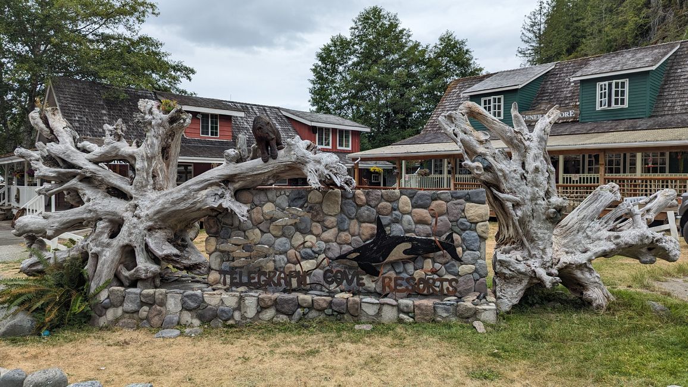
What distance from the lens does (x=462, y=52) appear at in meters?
34.1

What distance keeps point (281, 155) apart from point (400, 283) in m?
2.28

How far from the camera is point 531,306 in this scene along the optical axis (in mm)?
6371

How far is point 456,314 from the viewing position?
573cm

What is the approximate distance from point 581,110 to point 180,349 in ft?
61.1

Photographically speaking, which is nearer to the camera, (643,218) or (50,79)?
(643,218)

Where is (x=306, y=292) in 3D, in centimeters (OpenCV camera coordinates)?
(-50, 131, 620)

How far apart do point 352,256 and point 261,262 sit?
127 centimetres

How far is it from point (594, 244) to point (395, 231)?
2.73 meters

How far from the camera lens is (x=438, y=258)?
19.5ft

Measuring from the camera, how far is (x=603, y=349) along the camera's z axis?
15.9 feet

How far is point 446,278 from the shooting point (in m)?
5.92

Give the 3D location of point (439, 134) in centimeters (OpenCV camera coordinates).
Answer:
(455, -282, 2225)

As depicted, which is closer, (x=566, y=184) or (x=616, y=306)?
(x=616, y=306)

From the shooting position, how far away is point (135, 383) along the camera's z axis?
4137 mm

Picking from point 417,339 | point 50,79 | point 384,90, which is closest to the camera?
point 417,339

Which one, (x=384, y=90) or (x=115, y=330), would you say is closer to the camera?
(x=115, y=330)

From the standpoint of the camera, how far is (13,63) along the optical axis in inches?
889

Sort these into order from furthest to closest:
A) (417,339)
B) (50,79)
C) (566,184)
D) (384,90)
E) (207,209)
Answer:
(384,90), (50,79), (566,184), (207,209), (417,339)

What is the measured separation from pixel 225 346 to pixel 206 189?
2064mm

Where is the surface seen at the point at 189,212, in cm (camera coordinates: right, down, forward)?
(-209, 26, 631)

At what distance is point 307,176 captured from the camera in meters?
5.92

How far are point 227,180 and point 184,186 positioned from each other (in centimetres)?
58
